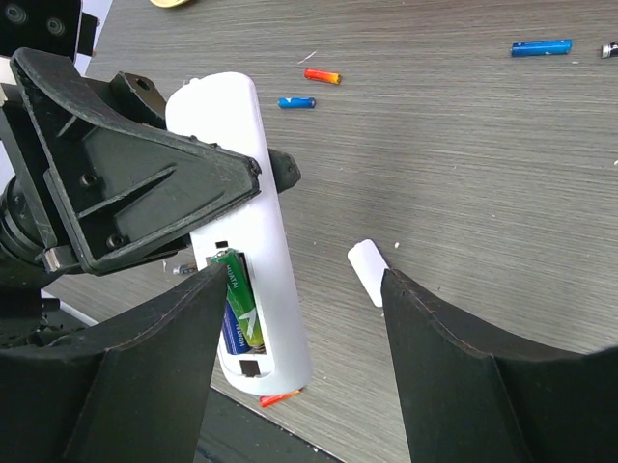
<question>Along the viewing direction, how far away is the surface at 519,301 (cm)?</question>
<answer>28.4 cm or so.</answer>
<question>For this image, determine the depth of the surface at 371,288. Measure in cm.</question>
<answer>33.1 cm, roughly.</answer>
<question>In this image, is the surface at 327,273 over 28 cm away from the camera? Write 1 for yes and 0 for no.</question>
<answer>1</answer>
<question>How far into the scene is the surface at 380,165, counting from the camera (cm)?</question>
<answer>Approximately 35.7 cm.</answer>
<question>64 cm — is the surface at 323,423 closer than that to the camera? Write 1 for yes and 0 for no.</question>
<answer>1</answer>
